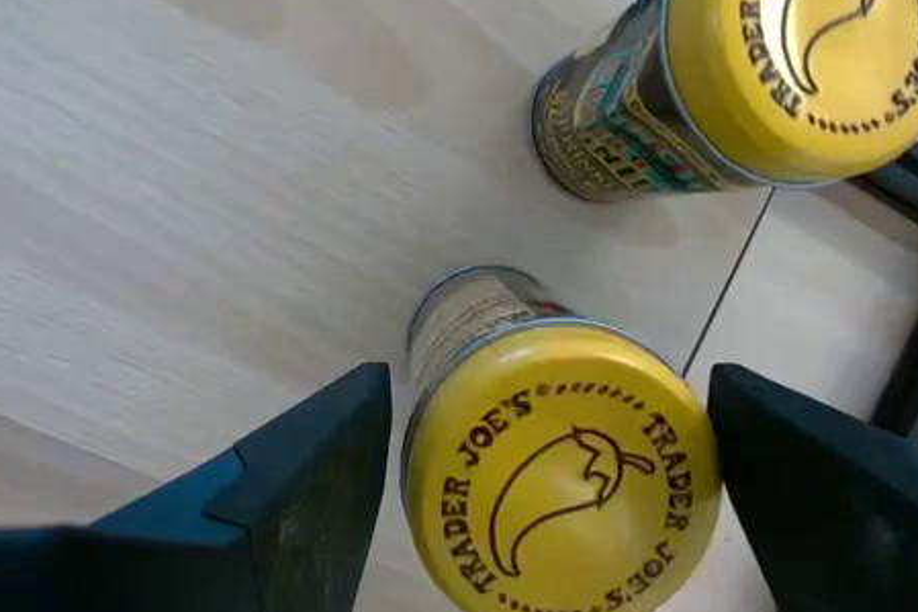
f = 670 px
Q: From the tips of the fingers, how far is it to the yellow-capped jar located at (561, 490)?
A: ~2.2 cm
